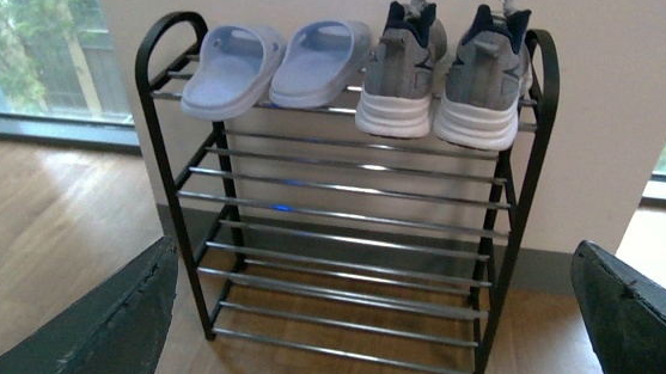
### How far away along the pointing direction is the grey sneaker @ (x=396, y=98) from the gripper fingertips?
34.9 cm

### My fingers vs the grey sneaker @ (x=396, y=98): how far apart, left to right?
right: 4.9 cm

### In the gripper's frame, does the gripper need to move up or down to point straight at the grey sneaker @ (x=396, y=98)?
down

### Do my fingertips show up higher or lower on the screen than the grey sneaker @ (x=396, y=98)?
lower

